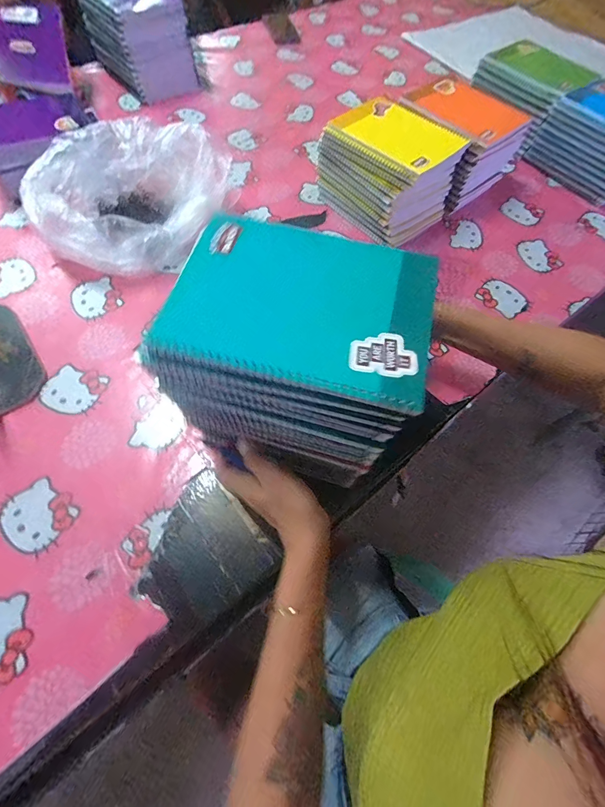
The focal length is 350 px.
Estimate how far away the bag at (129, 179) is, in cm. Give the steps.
Endpoints: (18, 189), (229, 189)
Physical size ≈ 35.1 cm
Size in the image = 229 − 18 = 211 px
Distance = focal length × physical size / size in the image = 350 × 35.1 / 211 = 58.2 cm
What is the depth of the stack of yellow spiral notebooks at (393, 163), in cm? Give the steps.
Endpoints: (319, 140), (444, 204)
Physical size ≈ 25.7 cm
Size in the image = √((444 − 319)² + (204 − 140)²) = 140 px
Distance = focal length × physical size / size in the image = 350 × 25.7 / 140 = 64.2 cm
